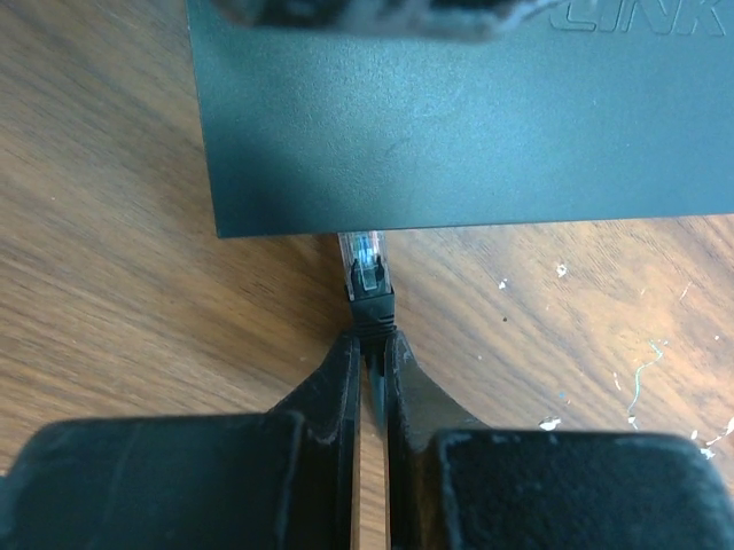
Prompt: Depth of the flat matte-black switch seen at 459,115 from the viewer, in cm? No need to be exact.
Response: 10 centimeters or so.

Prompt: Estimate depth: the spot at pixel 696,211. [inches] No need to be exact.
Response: 5 inches.

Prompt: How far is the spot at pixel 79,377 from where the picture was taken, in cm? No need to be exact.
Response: It's about 14 centimeters away.

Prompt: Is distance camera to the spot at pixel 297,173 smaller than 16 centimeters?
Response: yes

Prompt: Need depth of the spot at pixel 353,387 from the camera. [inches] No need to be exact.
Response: Its depth is about 4 inches.

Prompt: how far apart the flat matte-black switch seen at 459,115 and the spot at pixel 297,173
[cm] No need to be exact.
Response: Roughly 4 centimeters in a straight line.

